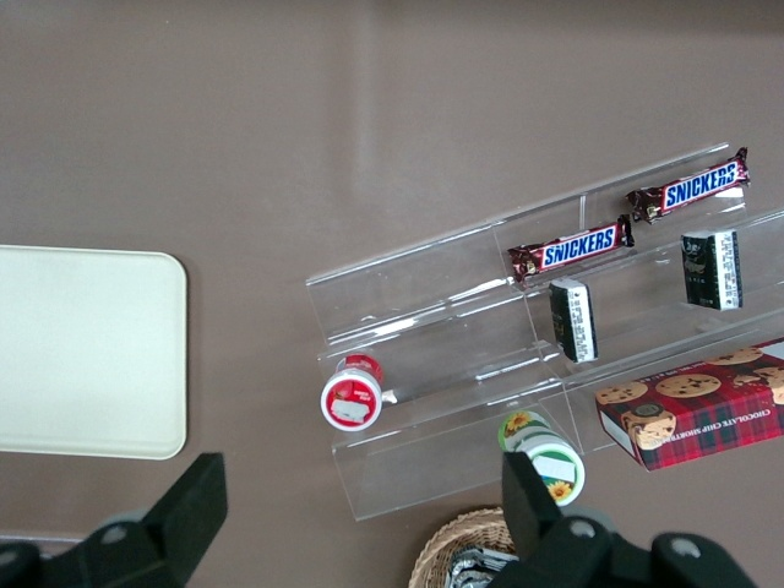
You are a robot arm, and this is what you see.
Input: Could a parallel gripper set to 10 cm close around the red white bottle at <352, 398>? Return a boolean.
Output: True
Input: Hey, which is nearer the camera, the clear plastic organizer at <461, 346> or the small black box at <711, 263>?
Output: The small black box.
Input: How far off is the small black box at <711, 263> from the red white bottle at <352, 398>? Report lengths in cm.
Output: Roughly 33.7 cm.
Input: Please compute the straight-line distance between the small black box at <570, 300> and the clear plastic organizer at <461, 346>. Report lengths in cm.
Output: Roughly 18.0 cm.
